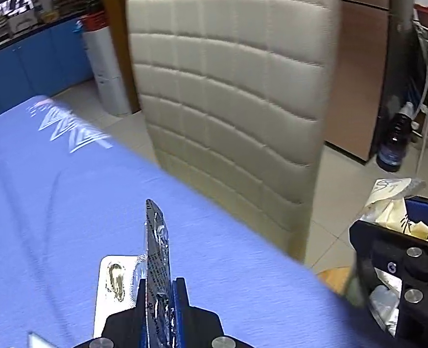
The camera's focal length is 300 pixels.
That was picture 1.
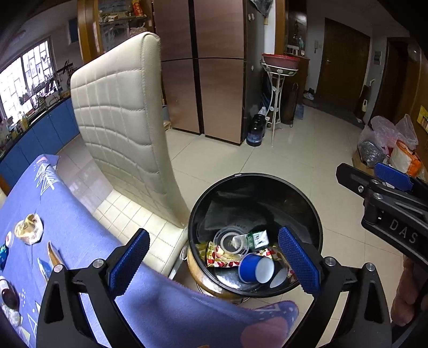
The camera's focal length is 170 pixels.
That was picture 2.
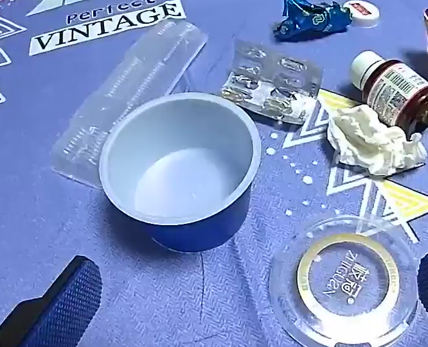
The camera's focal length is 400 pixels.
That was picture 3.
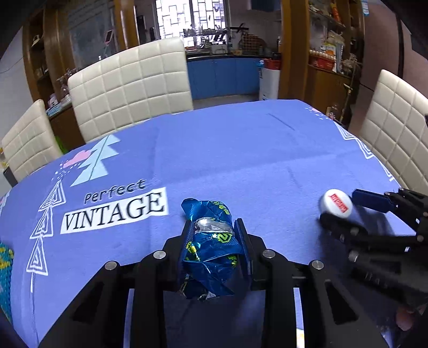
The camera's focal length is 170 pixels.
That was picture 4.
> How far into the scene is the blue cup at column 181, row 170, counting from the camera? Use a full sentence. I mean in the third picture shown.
Seen from the camera, the blue cup at column 181, row 170 lies at a depth of 254 mm.
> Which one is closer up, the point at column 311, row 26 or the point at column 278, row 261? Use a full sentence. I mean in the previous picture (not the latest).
Of the point at column 278, row 261 and the point at column 311, row 26, the one nearer the lens is the point at column 278, row 261.
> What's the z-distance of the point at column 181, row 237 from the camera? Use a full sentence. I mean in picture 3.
The point at column 181, row 237 is at a depth of 202 mm.
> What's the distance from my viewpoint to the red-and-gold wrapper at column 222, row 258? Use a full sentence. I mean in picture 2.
From the lens, the red-and-gold wrapper at column 222, row 258 is about 368 mm away.
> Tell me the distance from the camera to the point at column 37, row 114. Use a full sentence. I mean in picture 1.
The picture puts the point at column 37, row 114 at a depth of 454 mm.
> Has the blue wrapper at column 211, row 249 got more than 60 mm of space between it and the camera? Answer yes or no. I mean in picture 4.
Yes
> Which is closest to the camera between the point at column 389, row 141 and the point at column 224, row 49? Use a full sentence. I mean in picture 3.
Weighing the point at column 389, row 141 against the point at column 224, row 49 for camera distance, the nearer is the point at column 389, row 141.
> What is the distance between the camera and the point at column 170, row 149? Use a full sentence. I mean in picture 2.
From the lens, the point at column 170, row 149 is about 1516 mm away.
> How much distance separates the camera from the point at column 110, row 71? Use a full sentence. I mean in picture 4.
From the lens, the point at column 110, row 71 is about 332 mm away.
